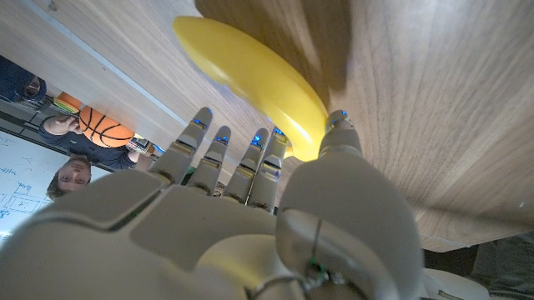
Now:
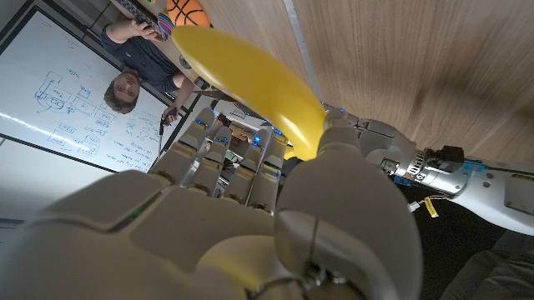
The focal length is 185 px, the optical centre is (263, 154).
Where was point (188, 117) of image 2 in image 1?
hidden
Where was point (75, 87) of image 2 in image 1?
[11, 185]
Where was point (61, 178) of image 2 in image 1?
out of view
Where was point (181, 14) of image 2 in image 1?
[95, 133]
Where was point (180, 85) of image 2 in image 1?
[136, 160]
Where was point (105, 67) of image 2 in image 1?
[50, 155]
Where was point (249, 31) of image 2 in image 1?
[170, 139]
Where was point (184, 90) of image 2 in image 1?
[142, 163]
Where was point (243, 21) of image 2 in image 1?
[161, 134]
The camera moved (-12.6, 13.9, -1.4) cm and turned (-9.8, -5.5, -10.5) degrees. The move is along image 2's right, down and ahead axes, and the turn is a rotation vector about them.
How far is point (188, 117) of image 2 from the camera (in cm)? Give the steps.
Same point in image 1: hidden, so can't triangulate
Depth by eye ≈ 212.1 cm
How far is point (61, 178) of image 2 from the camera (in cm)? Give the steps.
Same point in image 1: out of view, so can't triangulate
Depth by eye ≈ 162.6 cm
